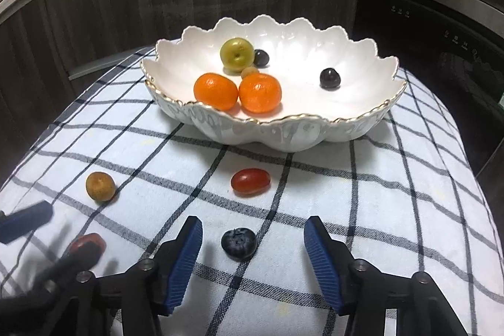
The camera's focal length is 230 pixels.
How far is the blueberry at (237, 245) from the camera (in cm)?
13.8
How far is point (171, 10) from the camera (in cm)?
52.8
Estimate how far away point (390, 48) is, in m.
0.509
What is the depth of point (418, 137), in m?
0.215
